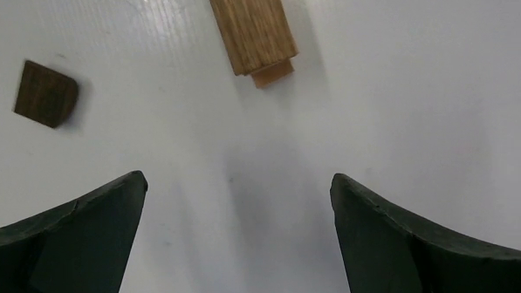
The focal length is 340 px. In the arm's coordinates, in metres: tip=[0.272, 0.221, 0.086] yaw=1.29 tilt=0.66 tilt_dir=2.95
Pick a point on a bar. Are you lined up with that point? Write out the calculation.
Bar: at (243, 1)
Spot straight below the gripper: (250, 140)
Gap right in the picture ≈ 0.002 m
Gap up in the picture ≈ 0.076 m
Picture right, in the arm's axes = (cos(yaw), sin(yaw)) = (cos(1.29), sin(1.29)) = (0.277, 0.961)
Picture up, in the arm's axes = (-sin(yaw), cos(yaw)) = (-0.961, 0.277)
Move = gap right × picture right + gap up × picture up = 0.002 × (0.277, 0.961) + 0.076 × (-0.961, 0.277) = (-0.072, 0.023) m
New position = tip + move = (0.272, 0.221) + (-0.072, 0.023) = (0.200, 0.244) m
Distance to move = √((-0.072)² + 0.023²) = 0.076 m
Lined up (within 0.02 m)? 0.076 ≥ 0.02, so no
